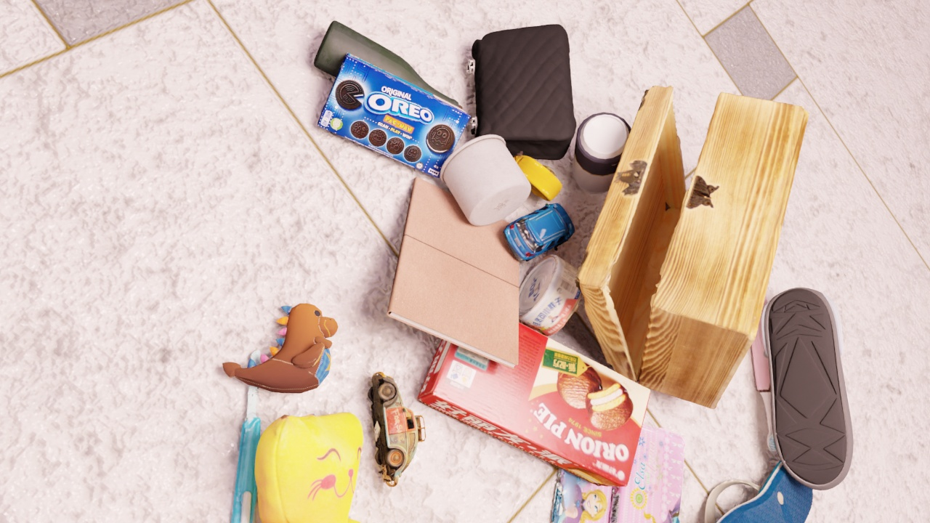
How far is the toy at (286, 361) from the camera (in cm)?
64.0
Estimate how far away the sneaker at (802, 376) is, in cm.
89.4
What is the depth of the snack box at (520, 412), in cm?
72.2
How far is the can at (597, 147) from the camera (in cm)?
81.8
